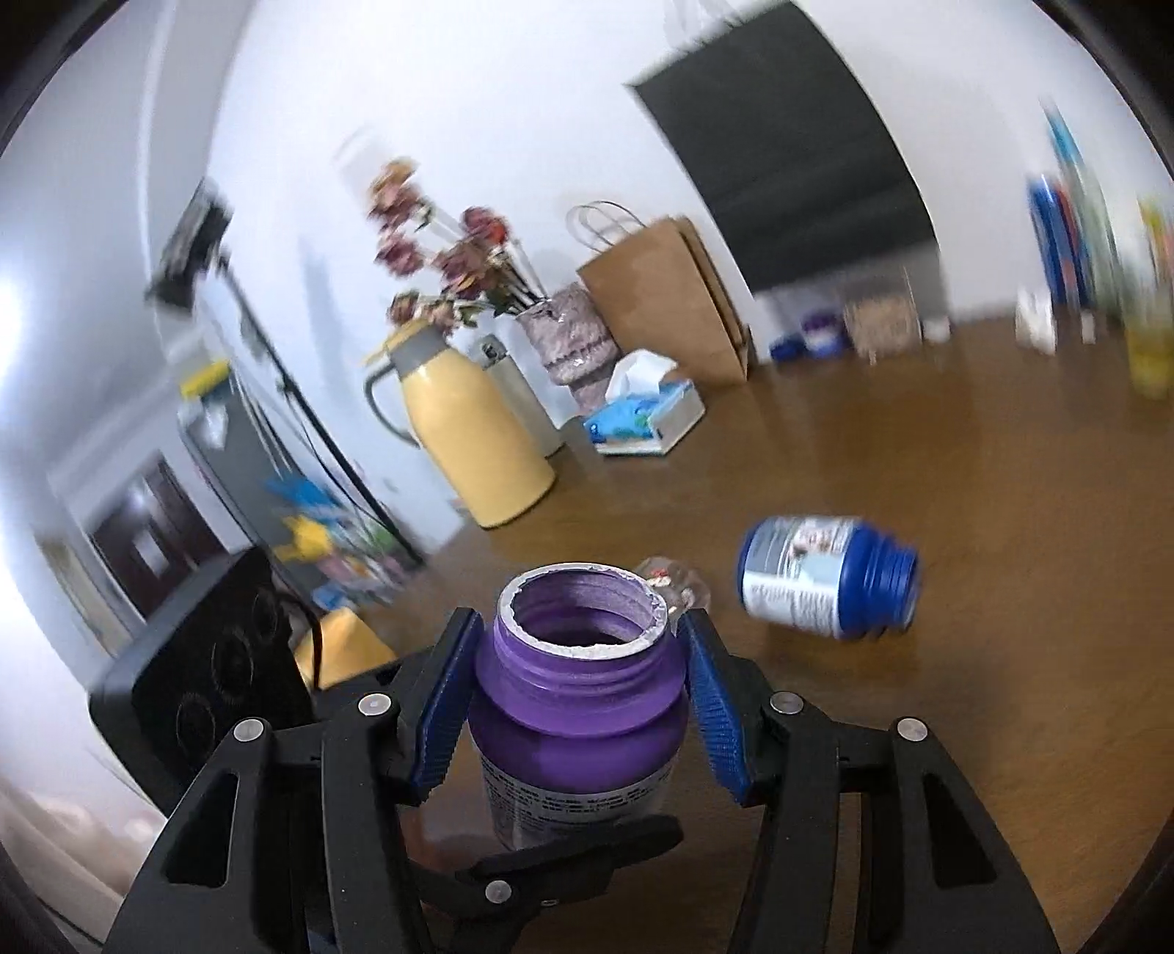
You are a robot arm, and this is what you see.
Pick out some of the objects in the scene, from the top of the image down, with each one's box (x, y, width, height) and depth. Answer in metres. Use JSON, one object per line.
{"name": "brown paper bag", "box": [579, 218, 172, 166], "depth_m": 0.611}
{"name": "yellow thermos jug", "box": [365, 318, 190, 210], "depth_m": 0.577}
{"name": "blue tissue box", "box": [584, 381, 121, 75], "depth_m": 0.553}
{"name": "blue bottle", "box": [736, 516, 183, 124], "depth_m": 0.189}
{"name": "clear glass object", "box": [634, 556, 77, 74], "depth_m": 0.257}

